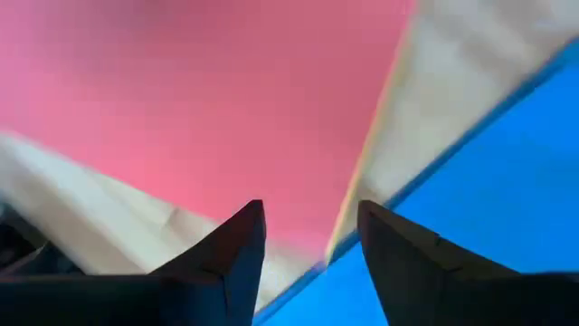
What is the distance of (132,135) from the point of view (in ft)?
0.653

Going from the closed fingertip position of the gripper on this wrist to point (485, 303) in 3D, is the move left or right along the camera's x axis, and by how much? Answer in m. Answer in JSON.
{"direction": "right", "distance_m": 0.022}

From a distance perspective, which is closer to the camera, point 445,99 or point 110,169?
point 445,99

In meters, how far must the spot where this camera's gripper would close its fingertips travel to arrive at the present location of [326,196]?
0.068

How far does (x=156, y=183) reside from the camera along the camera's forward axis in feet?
0.676

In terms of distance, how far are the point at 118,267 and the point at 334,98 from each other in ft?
0.740

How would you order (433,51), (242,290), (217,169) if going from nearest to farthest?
(242,290) → (433,51) → (217,169)

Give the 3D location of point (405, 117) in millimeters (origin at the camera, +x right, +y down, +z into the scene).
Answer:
(60, -24, 152)

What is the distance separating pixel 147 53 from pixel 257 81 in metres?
0.072

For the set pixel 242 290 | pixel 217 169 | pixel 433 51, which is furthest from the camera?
pixel 217 169

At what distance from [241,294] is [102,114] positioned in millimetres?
188

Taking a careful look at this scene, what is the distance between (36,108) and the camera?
216 mm

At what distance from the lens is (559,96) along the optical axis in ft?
0.427

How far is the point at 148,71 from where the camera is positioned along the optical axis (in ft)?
0.595

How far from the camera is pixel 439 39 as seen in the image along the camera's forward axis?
0.137 meters

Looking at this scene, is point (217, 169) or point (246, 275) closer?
point (246, 275)

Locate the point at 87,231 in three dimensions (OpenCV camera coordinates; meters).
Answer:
(-0.168, 0.055, 0.243)

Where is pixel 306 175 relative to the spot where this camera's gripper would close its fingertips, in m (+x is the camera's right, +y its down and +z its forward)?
(0.000, -0.012, 0.066)

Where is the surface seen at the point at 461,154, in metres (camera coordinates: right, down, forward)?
(0.087, -0.005, 0.148)

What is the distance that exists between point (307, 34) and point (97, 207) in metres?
0.206

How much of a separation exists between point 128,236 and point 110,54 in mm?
135

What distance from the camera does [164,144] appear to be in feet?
0.638

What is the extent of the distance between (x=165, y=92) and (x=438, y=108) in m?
0.157

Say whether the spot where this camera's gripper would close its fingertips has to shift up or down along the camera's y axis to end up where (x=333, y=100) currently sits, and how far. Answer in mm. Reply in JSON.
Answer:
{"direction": "up", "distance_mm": 53}

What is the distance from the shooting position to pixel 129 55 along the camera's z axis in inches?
7.15

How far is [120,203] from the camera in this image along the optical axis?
22.2 centimetres
